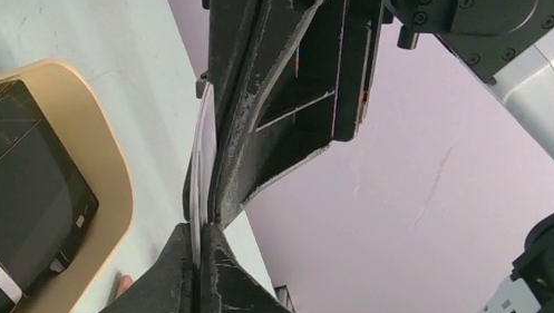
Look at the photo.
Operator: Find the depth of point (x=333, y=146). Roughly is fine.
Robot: 751 millimetres
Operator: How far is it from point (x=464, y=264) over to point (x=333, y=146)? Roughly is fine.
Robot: 277 millimetres
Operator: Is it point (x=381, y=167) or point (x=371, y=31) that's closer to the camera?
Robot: Point (x=371, y=31)
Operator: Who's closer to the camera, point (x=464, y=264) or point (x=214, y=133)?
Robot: Point (x=214, y=133)
